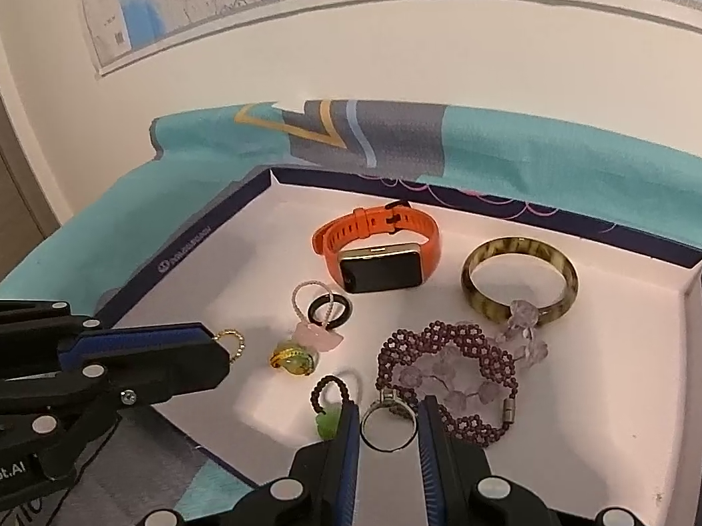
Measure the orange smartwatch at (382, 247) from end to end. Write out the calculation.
True size: about 6.2 cm
Edge pixels: (324, 257), (439, 238)
Size in pixels = sqrt((439 - 324)^2 + (257 - 238)^2) = 117 px
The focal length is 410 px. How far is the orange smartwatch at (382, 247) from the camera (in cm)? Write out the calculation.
Depth = focal length * true size / size in pixels = 410 * 6.2 / 117 = 21.7 cm
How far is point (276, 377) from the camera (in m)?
0.19
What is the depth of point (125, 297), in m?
0.21
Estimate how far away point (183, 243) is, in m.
0.24
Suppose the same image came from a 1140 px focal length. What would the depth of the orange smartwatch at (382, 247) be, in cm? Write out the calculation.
Depth = focal length * true size / size in pixels = 1140 * 6.2 / 117 = 60.4 cm
